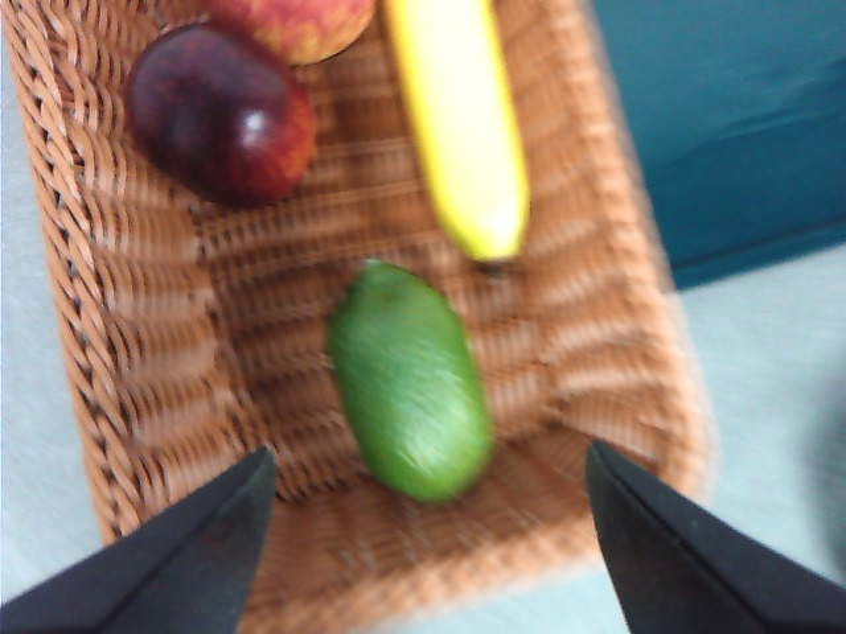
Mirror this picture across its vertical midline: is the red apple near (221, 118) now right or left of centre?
right

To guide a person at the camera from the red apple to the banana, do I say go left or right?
right

